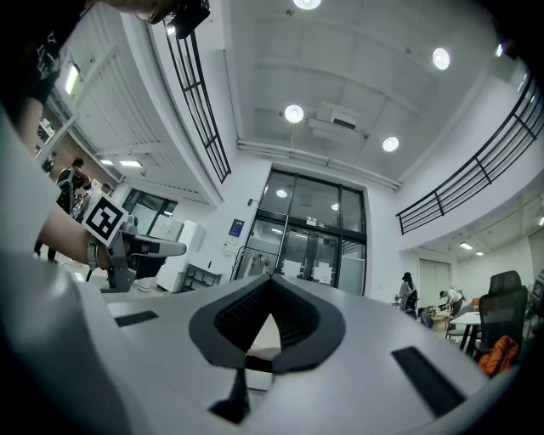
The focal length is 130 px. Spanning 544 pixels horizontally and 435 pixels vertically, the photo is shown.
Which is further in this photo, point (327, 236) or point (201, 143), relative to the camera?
point (327, 236)

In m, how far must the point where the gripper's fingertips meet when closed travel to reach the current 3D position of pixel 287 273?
3.039

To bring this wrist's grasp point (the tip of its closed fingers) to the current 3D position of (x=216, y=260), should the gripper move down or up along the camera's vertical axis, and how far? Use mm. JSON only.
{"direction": "down", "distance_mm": 989}

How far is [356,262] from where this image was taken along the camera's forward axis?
9.572 ft

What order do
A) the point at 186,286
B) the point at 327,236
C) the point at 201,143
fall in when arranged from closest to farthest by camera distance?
1. the point at 201,143
2. the point at 186,286
3. the point at 327,236

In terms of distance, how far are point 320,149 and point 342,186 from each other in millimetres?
1468

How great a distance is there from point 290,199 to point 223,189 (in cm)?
189.2

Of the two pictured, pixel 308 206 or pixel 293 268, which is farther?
pixel 308 206

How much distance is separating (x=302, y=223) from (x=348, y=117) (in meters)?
2.875

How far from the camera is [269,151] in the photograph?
371.4cm

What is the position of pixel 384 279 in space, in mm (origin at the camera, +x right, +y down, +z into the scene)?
(2800, 1662, 2423)

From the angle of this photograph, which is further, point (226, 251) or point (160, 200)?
point (160, 200)

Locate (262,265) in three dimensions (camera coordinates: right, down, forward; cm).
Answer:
(-22.0, 105.1, 251.0)

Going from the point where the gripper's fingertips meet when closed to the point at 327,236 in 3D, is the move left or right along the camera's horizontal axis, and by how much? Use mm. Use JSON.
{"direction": "right", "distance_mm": 1436}

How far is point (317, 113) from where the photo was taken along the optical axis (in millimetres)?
2734

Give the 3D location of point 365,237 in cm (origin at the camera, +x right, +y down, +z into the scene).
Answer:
(259.6, 66.1, 312.4)

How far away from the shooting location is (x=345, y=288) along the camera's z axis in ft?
8.707

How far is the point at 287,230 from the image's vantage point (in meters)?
3.244

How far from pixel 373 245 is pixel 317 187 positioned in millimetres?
2315

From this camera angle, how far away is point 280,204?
11.741 feet

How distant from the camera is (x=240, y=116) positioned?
2.998 metres

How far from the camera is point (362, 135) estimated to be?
3.020m

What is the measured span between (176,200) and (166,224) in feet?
3.583

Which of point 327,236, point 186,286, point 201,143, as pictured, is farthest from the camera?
point 327,236

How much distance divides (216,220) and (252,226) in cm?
90.9

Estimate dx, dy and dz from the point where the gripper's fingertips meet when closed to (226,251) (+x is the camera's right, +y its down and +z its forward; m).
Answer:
(-1.040, 0.804, 2.638)

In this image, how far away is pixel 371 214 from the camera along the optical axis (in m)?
3.172
